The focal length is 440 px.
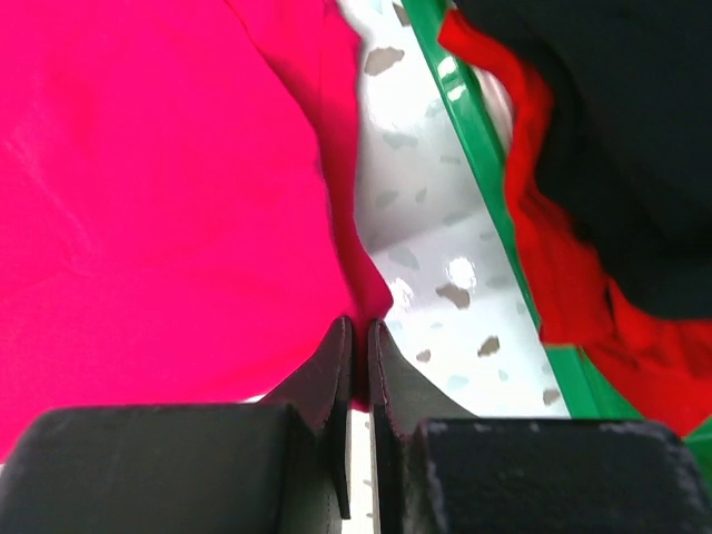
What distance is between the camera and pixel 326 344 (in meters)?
0.114

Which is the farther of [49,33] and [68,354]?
[68,354]

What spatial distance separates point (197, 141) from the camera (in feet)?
0.761

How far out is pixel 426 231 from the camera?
0.774 ft

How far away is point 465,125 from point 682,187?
0.070 meters

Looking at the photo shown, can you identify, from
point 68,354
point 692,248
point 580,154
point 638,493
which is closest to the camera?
point 638,493

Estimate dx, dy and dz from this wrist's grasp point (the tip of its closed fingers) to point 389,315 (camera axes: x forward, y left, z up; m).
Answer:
(0.107, -0.016, -0.006)

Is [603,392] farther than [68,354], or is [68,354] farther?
[68,354]

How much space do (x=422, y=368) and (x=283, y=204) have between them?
125 millimetres

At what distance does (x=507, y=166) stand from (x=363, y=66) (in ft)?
0.362

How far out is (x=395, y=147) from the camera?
0.742 ft

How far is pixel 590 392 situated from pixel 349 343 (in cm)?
12.0

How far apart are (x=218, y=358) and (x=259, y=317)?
38 millimetres

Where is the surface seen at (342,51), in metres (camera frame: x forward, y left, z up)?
(0.214, 0.011, 0.109)

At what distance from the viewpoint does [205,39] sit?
22.0 centimetres

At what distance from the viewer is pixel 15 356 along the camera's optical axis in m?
0.279

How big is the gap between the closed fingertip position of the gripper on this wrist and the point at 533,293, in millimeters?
62

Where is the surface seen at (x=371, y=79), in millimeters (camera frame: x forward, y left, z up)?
(219, -3, 98)

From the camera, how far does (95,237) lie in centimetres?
25.2

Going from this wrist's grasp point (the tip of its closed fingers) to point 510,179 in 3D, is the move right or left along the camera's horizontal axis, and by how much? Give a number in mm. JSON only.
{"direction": "right", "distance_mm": 50}

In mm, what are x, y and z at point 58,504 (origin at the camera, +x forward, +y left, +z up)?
(29, 21, -16)

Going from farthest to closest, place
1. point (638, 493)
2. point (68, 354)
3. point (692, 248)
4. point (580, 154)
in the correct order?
point (68, 354), point (580, 154), point (692, 248), point (638, 493)

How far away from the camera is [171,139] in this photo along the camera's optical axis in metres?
0.234

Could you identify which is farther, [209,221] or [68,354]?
[68,354]

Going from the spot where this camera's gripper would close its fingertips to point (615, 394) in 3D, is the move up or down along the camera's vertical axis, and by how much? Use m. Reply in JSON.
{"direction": "down", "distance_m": 0.043}

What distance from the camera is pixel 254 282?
0.799 ft

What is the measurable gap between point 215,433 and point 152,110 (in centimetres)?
24.6
